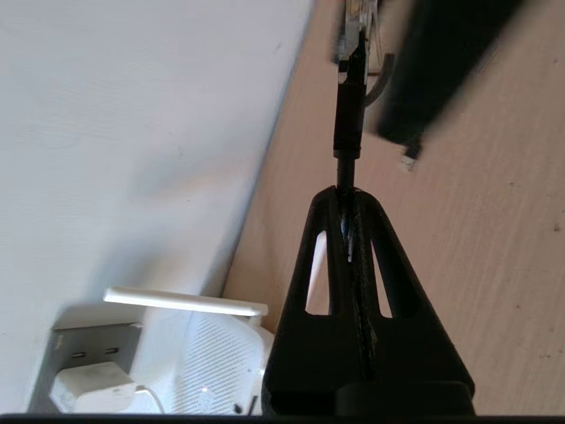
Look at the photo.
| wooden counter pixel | [523, 236] |
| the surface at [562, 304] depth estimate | 30.4 cm. |
